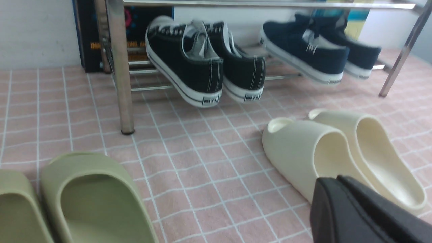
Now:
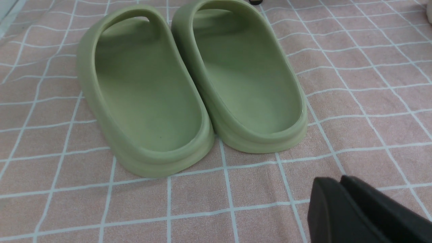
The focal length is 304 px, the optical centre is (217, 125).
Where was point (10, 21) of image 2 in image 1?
out of view
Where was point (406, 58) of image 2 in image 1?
[246, 192]
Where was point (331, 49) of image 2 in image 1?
[191, 186]
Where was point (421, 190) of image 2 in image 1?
out of view
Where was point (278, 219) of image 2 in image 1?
out of view
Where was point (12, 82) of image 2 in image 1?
out of view
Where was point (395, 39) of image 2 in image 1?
[239, 172]
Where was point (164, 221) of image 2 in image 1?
out of view
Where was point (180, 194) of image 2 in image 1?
out of view
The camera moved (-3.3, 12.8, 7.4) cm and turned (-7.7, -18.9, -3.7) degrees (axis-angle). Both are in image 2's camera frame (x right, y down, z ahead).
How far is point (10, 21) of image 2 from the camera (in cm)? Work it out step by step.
Match in image 1: out of view, so can't triangulate
Estimated depth ≈ 46.8 cm
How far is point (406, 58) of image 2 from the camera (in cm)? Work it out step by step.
Match in image 1: (246, 192)
Lens distortion: small
With the camera's turn undone = (246, 192) rotated by (7.7, 18.9, 3.7) degrees = (349, 159)
Shift in y = 159 - 58 = 101 px
Pixels from centre = 159 - 125 = 34 px
Depth = (focal length * move down - pixels from centre * move ahead) / shift = (304 * 12.8 - 34 * 7.4) / 101 = (3891.2 - 251.6) / 101 = 3639.6 / 101 = 36.0 cm
